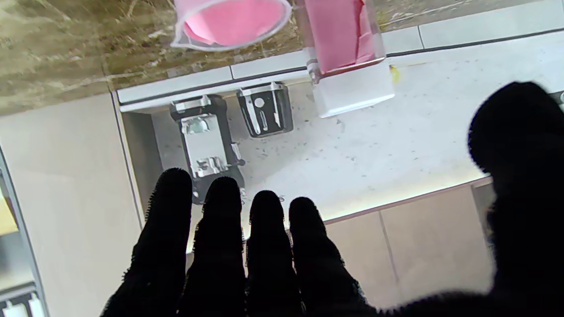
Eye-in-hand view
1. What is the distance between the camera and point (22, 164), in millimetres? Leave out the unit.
539
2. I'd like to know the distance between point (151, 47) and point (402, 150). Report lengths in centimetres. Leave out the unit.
54.4
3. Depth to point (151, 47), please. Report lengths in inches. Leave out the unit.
13.4
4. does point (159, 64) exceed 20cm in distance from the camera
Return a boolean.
true
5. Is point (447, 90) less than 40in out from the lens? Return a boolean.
true
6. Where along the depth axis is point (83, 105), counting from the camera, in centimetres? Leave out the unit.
55.8
